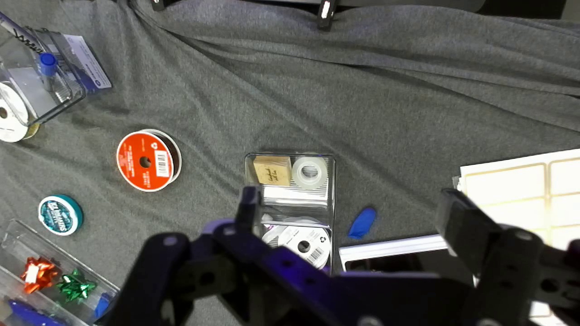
**Would the white tape roll located at column 309, row 182 go between two walls 3 cm apart? Write 1 for yes and 0 for no.**
0

**what depth is the white tape roll located at column 309, row 182 at
Report lengths in centimeters. Use a full sentence.**
From the viewpoint of this photo, the white tape roll located at column 309, row 182 is 51.1 cm away.

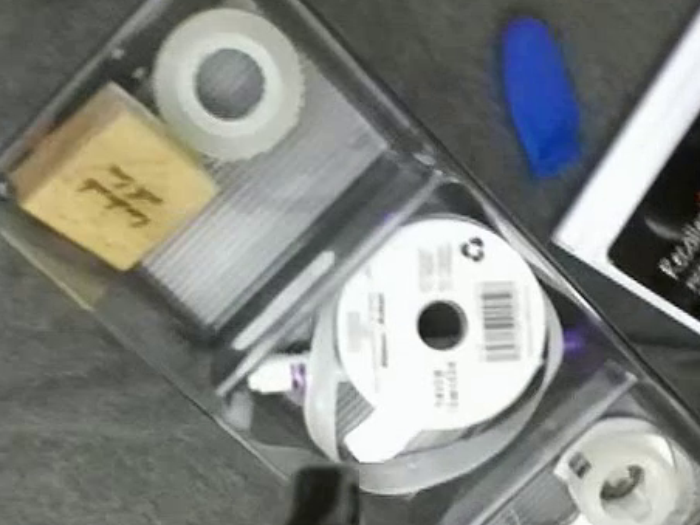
**what depth is the white tape roll located at column 228, row 28 at
Report lengths in centimeters. Use a full sentence.**
From the viewpoint of this photo, the white tape roll located at column 228, row 28 is 41.2 cm away.

